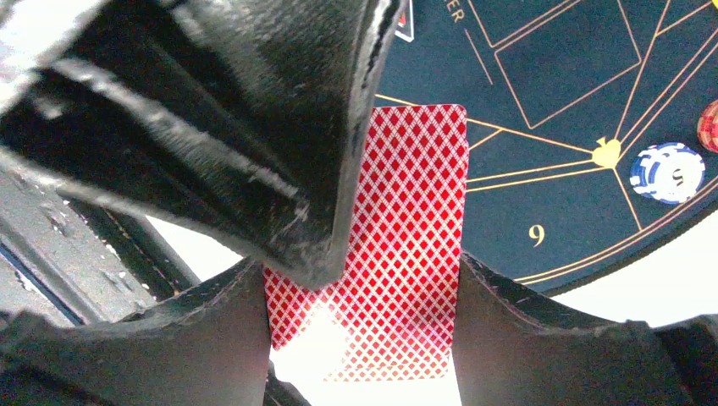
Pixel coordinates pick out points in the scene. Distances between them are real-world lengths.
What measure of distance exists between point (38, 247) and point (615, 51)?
431mm

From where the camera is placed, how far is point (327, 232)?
8.8 cm

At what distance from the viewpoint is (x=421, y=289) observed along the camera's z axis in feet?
0.380

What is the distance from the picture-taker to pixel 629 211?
0.908ft

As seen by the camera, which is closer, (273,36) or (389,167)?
(273,36)

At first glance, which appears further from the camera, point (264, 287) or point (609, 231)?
point (609, 231)

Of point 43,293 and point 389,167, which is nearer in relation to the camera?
point 389,167

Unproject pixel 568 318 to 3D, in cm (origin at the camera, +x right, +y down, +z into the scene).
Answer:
(4.1, 2.3, 7.2)

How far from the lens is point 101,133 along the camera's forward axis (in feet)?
0.193

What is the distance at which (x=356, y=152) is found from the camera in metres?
0.073

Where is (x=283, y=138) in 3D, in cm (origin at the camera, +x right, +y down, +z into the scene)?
(-1.5, -1.2, 6.9)

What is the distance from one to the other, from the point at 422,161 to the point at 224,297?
2.45 inches

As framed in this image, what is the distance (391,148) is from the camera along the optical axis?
0.102 metres

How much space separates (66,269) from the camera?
26.5 centimetres

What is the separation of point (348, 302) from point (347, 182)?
53 millimetres

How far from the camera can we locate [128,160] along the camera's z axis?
0.064 metres
